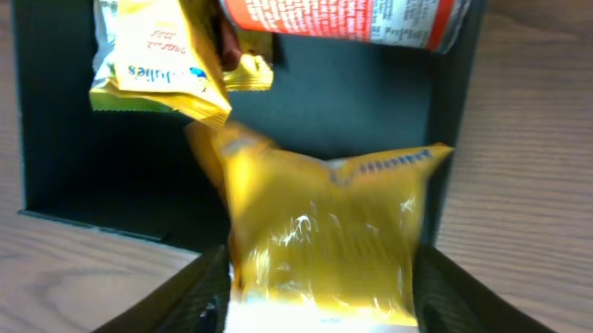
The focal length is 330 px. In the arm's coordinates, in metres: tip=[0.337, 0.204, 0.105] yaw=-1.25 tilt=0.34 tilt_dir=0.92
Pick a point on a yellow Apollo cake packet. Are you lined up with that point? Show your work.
Yellow Apollo cake packet: at (344, 291)
Spot straight below the gripper: (315, 270)
Error right in the picture ≈ 0.009 m
Error up in the picture ≈ 0.000 m
Picture right, in the arm's axes = (cos(yaw), sin(yaw)) = (cos(-1.25), sin(-1.25)) = (0.315, -0.949)
Picture up, in the arm's axes = (-sin(yaw), cos(yaw)) = (0.949, 0.315)
Move = error right · picture right + error up · picture up = 0.009 · (0.315, -0.949) + 0.000 · (0.949, 0.315) = (0.003, -0.009) m
Target = tip + move = (0.337, 0.204) + (0.003, -0.009) = (0.340, 0.195) m
Length of the move = √(0.003² + (-0.009)²) = 0.009 m
Lined up (within 0.02 m)? 0.009 < 0.02, so yes
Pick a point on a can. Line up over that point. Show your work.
Can: at (383, 6)
Spot straight below the gripper: (315, 270)
Error right in the picture ≈ 0.016 m
Error up in the picture ≈ 0.086 m
Picture right, in the arm's axes = (cos(yaw), sin(yaw)) = (cos(-1.25), sin(-1.25)) = (0.315, -0.949)
Picture up, in the arm's axes = (-sin(yaw), cos(yaw)) = (0.949, 0.315)
Move = error right · picture right + error up · picture up = 0.016 · (0.315, -0.949) + 0.086 · (0.949, 0.315) = (0.087, 0.012) m
Target = tip + move = (0.337, 0.204) + (0.087, 0.012) = (0.424, 0.216) m
Length of the move = √(0.087² + 0.012²) = 0.088 m
Lined up to begin with (within 0.02 m)? 0.088 ≥ 0.02, so no
